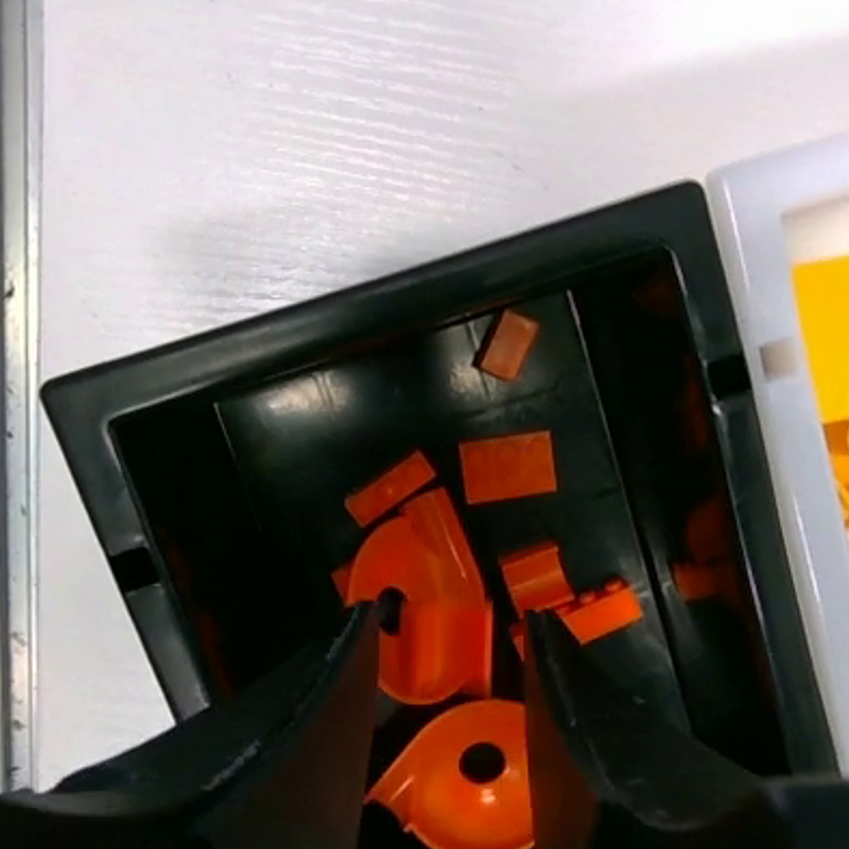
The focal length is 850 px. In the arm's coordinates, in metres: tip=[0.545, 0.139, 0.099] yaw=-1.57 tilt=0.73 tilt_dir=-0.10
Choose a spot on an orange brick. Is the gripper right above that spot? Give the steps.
Orange brick: at (507, 466)
Going straight down, the gripper lands at: (435, 544)
Error right in the picture ~ 0.019 m
Error up in the picture ~ 0.020 m
Picture right, in the arm's axes = (cos(yaw), sin(yaw)) = (cos(-1.57), sin(-1.57)) = (0.001, -1.000)
Picture up, in the arm's axes = (-sin(yaw), cos(yaw)) = (1.000, 0.001)
Move = error right * picture right + error up * picture up = 0.019 * (0.001, -1.000) + 0.020 * (1.000, 0.001) = (0.020, -0.019) m
Goal = tip + move = (0.545, 0.139) + (0.020, -0.019) = (0.565, 0.120) m
Distance to move = sqrt(0.020**2 + (-0.019)**2) = 0.028 m
Lined up (within 0.02 m)? 0.028 >= 0.02, so no
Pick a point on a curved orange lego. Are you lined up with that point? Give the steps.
Curved orange lego: at (453, 785)
Going straight down, the gripper lands at: (435, 544)
Error right in the picture ~ 0.006 m
Error up in the picture ~ -0.067 m
Picture right, in the arm's axes = (cos(yaw), sin(yaw)) = (cos(-1.57), sin(-1.57)) = (0.001, -1.000)
Picture up, in the arm's axes = (-sin(yaw), cos(yaw)) = (1.000, 0.001)
Move = error right * picture right + error up * picture up = 0.006 * (0.001, -1.000) + (-0.067) * (1.000, 0.001) = (-0.067, -0.006) m
Goal = tip + move = (0.545, 0.139) + (-0.067, -0.006) = (0.478, 0.133) m
Distance to move = sqrt((-0.067)**2 + (-0.006)**2) = 0.067 m
Lined up (within 0.02 m)? 0.067 >= 0.02, so no
